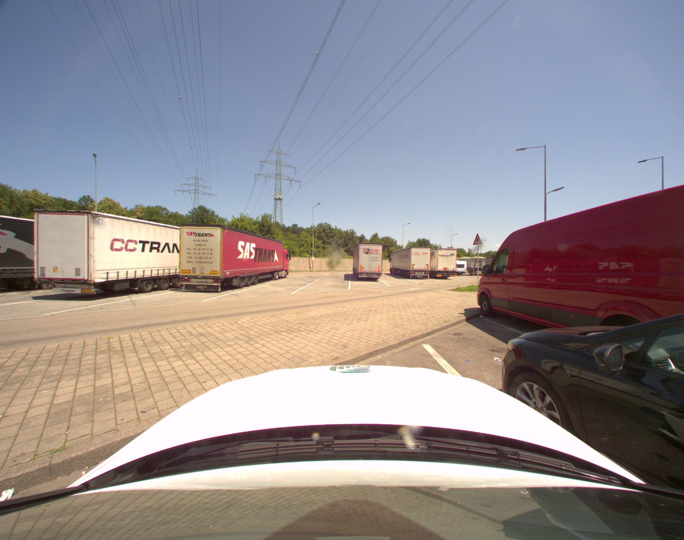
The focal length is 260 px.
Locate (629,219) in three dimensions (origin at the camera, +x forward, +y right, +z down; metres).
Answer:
(3.69, 4.07, -0.70)

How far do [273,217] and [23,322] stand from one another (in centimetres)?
4239

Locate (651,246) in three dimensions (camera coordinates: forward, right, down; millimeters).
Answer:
(3359, 3997, -284)

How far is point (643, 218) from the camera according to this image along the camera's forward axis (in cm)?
350

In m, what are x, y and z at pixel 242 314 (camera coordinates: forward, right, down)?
(8.25, -3.36, 1.48)

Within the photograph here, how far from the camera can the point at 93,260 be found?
11562mm

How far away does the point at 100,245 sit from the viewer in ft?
38.8

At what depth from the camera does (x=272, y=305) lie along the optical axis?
10452mm

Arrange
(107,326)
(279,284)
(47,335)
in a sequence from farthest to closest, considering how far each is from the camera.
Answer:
(279,284), (107,326), (47,335)

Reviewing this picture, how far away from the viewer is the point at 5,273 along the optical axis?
13276mm

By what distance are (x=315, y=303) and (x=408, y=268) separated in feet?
79.4

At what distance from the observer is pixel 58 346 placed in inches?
177

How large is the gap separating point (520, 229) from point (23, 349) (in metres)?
10.3

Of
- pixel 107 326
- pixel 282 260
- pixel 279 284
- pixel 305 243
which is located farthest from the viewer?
pixel 305 243

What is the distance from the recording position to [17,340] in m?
5.42

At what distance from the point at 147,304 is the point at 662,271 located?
49.2ft

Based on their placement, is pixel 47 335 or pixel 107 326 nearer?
pixel 47 335

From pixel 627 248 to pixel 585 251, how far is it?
0.73m

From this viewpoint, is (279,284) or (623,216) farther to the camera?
(279,284)

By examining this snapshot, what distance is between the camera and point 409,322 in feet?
22.1

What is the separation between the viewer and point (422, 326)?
20.6 ft

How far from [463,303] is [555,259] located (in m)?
5.38

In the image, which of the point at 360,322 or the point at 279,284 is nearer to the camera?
the point at 360,322
